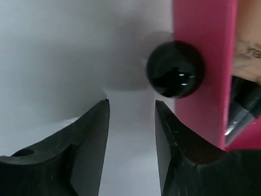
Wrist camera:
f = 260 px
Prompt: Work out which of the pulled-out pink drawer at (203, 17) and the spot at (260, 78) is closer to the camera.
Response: The pulled-out pink drawer at (203, 17).

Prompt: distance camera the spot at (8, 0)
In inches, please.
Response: 4.1 in.

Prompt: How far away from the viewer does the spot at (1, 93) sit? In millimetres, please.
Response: 121 mm.

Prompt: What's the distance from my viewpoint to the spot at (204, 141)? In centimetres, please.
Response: 8.7 cm.

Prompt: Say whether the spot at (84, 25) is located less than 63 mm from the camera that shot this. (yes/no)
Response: No.

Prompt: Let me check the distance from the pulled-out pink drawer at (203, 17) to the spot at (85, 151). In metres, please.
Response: 0.080 m.

